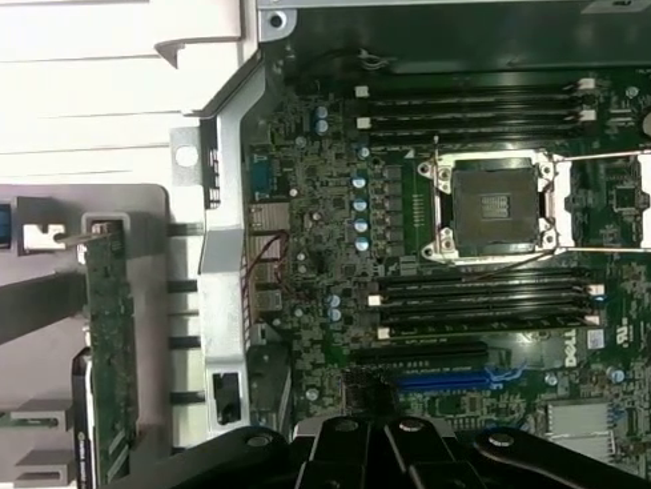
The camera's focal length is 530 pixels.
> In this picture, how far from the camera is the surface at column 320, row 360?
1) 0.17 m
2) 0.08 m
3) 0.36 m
3)
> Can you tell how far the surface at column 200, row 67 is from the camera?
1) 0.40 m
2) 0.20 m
2)
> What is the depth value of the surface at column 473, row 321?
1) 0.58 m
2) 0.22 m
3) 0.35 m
3)
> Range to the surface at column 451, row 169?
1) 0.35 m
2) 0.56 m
1)
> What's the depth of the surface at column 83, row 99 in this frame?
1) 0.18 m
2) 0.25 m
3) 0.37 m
3)
